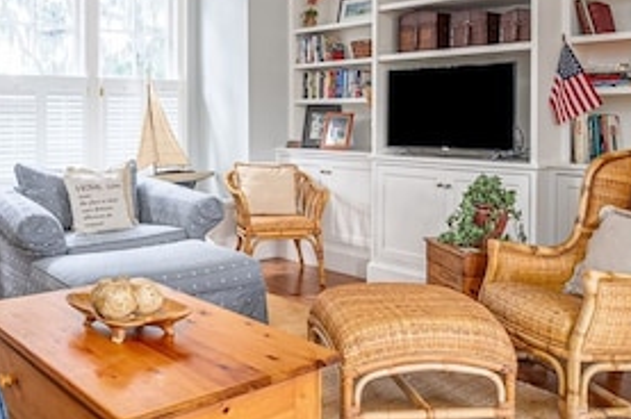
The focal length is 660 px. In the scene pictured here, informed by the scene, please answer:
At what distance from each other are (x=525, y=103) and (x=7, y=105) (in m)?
3.33

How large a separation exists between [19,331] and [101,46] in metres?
3.15

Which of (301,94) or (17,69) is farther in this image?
(301,94)

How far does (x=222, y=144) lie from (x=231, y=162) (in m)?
0.17

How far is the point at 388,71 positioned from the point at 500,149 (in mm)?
958

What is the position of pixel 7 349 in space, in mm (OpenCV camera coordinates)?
(-1041, 468, 2183)

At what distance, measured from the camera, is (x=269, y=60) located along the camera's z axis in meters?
5.11

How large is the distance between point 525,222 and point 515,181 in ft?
0.75

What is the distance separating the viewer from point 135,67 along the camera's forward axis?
4955 millimetres

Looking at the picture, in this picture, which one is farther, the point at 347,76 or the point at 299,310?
the point at 347,76

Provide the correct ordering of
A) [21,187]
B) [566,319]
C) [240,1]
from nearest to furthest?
[566,319], [21,187], [240,1]

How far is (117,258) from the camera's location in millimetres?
3182

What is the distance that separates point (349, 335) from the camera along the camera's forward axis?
2.44m

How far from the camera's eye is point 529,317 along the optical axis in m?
2.73

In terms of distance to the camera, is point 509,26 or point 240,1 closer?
point 509,26

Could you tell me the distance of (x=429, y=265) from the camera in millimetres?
3758

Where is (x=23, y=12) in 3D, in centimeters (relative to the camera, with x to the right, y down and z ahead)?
(-204, -137, 426)

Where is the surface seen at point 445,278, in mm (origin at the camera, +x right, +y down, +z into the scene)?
(634, 330, 3621)

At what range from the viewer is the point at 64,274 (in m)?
3.01

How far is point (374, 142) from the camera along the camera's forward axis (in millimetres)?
4588

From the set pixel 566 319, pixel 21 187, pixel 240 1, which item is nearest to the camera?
pixel 566 319

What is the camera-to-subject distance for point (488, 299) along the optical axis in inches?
116

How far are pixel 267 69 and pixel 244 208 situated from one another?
4.06 feet
